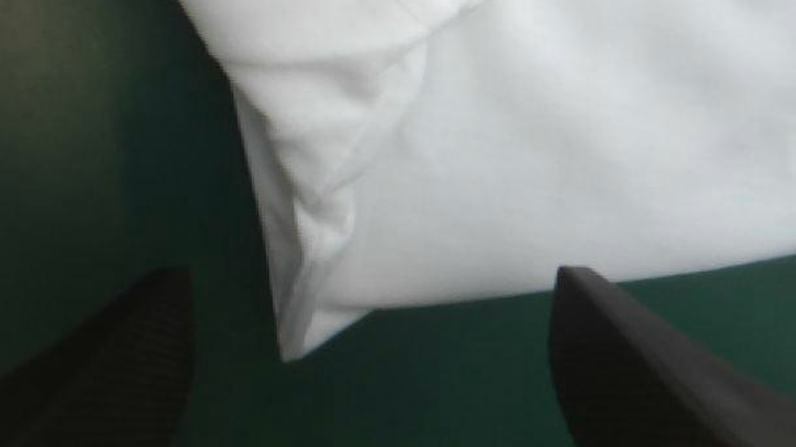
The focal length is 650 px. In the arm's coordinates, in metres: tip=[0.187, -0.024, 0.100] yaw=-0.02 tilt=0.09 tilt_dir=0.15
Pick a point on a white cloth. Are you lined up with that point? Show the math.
White cloth: pixel (447, 151)
Going straight down, the gripper lands at: (368, 253)
Gap right in the picture ≈ 0.018 m
Gap up in the picture ≈ 0.021 m
Picture right, in the arm's axes = (cos(yaw), sin(yaw)) = (cos(-0.02), sin(-0.02)) = (1.000, -0.020)
Picture up, in the arm's axes = (-sin(yaw), cos(yaw)) = (0.020, 1.000)
Move = gap right · picture right + gap up · picture up = 0.018 · (1.000, -0.020) + 0.021 · (0.020, 1.000) = (0.018, 0.021) m
New position = tip + move = (0.187, -0.024) + (0.018, 0.021) = (0.205, -0.003) m
Length of the move = √(0.018² + 0.021²) = 0.028 m
Lined up (within 0.02 m)? 0.028 ≥ 0.02, so no
